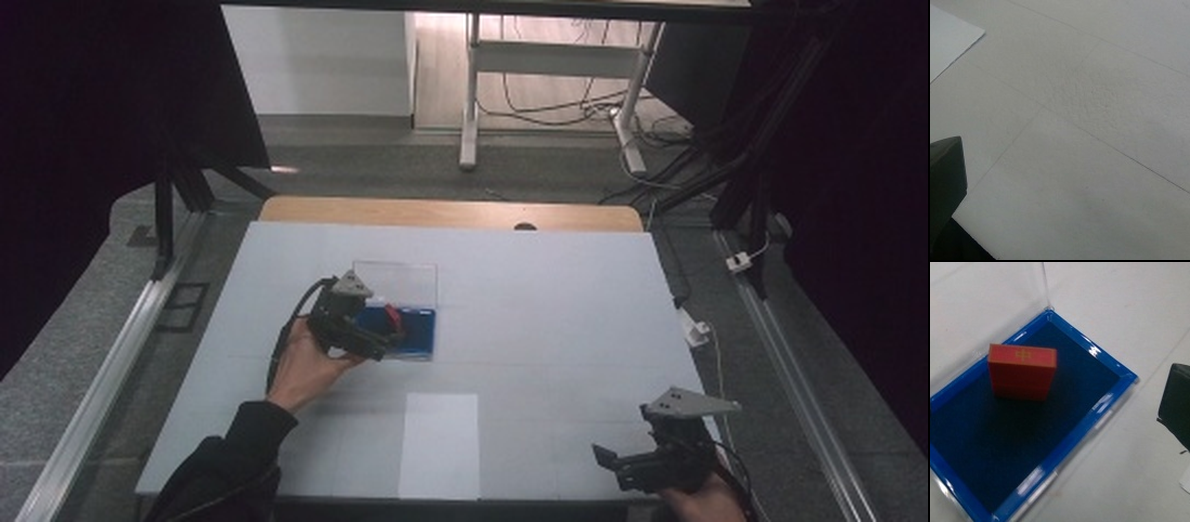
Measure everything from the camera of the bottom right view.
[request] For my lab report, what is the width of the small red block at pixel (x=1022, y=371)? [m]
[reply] about 0.032 m
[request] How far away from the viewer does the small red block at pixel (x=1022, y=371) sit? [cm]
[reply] about 11.6 cm
